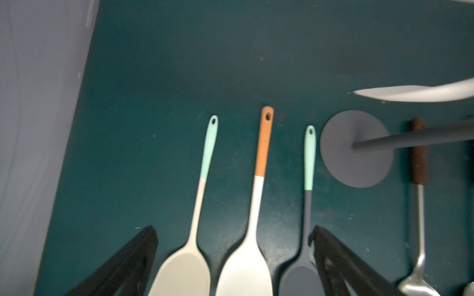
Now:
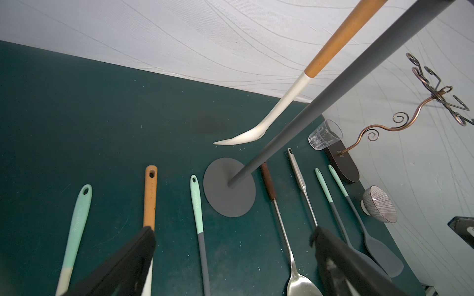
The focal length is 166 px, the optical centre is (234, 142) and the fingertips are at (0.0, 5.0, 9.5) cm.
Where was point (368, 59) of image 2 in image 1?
out of view
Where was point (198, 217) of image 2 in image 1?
[308, 174]
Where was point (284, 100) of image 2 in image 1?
out of view
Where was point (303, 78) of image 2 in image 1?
out of view
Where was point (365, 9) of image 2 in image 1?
out of view
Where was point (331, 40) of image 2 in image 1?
out of view
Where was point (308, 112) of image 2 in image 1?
out of view
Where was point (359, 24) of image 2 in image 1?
out of view
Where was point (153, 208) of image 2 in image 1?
[266, 152]
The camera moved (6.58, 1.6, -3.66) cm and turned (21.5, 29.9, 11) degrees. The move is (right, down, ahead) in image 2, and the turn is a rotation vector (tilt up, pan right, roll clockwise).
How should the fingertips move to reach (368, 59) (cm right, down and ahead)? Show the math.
Same point in image 1: out of view, so can't triangulate
Depth ≈ 15.1 cm
Right of the camera ≈ 12.2 cm
Down from the camera ≈ -7.1 cm
From the fingertips = (right, down, depth) − fingertips = (12.2, -7.1, 15.1) − (0.0, 5.0, 9.5) = (12.2, -12.1, 5.6) cm
Between the fingers? no
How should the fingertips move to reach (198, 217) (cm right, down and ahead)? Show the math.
Same point in image 1: (308, 174)
Lens distortion: small
With the camera's turn undone = (308, 174) rotated by (-21.5, -29.9, -11) degrees = (231, 233)
Parallax in x = 231 − 198 = 33 px
Pixels from centre = 231 − 234 = -3 px
Depth = (focal length × move right − pixels from centre × move ahead) ÷ parallax = (166 × 6.58 − (-3) × (-3.66)) ÷ 33 = (1092.28 − 10.98) ÷ 33 = 1081.3 ÷ 33 = 32.8 cm
Right of the camera ≈ -7.1 cm
Down from the camera ≈ 13.8 cm
From the fingertips = (right, down, depth) − fingertips = (-7.1, 13.8, 32.8) − (0.0, 5.0, 9.5) = (-7.1, 8.8, 23.3) cm
Between the fingers? no
